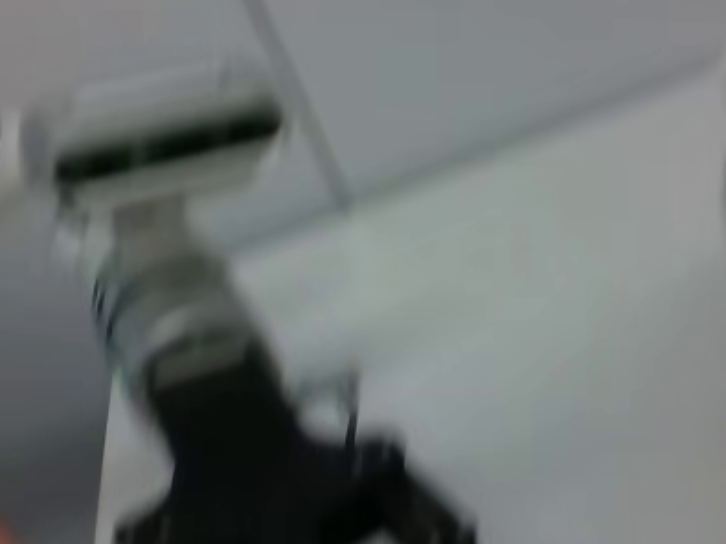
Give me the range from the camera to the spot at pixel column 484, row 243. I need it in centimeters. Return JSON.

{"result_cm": 67.4}

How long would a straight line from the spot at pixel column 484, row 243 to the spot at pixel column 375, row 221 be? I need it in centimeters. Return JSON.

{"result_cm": 10.2}

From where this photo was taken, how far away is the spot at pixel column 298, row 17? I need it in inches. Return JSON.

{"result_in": 28.1}

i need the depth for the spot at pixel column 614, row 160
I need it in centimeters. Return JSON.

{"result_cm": 70.5}

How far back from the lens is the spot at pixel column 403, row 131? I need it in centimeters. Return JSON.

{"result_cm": 76.6}

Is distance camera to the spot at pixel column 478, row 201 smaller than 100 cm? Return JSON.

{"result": true}

